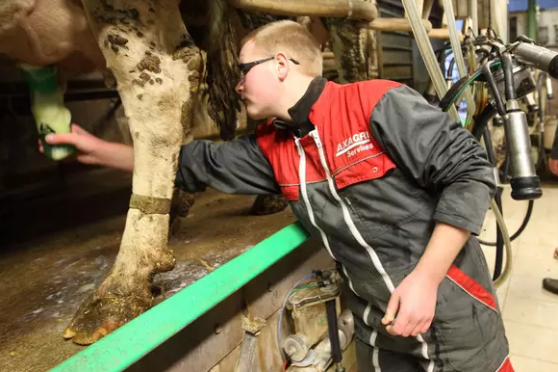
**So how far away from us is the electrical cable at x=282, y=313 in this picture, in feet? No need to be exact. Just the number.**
5

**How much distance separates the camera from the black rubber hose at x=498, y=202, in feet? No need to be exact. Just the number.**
7

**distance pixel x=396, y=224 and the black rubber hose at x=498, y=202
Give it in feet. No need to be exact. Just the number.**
3

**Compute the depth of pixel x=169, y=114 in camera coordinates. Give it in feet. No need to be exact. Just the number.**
5

